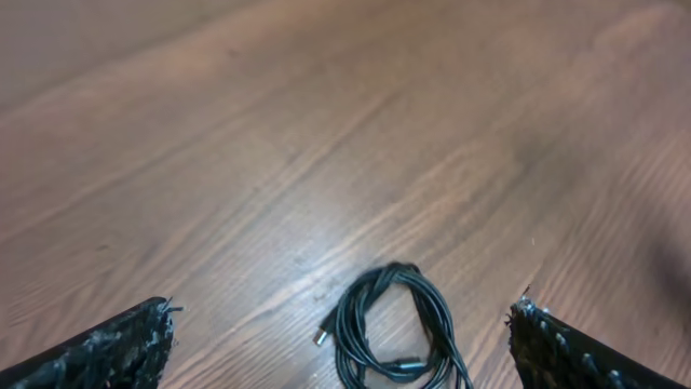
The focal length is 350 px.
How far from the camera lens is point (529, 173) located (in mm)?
450

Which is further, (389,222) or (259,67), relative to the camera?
(259,67)

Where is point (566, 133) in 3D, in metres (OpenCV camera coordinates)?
(0.306, -0.086, 0.485)

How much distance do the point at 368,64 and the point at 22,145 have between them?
42.8 centimetres

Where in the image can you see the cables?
[350,334]

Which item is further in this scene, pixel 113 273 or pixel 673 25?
pixel 673 25

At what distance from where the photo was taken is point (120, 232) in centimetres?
36.0

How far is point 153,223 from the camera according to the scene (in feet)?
1.208

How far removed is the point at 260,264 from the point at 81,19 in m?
0.384

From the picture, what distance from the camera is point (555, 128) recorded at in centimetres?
48.7

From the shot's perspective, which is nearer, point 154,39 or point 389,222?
point 389,222

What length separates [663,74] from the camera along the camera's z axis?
0.561m

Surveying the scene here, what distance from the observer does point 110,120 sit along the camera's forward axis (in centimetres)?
41.2

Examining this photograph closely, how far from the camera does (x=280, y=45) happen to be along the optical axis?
1.612 ft

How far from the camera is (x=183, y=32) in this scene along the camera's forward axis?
1.582 ft

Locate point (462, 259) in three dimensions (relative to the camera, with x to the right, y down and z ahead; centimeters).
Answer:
(12.9, 7.2, 39.1)

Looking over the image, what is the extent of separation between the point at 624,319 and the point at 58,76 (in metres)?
0.723

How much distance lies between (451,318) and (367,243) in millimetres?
116
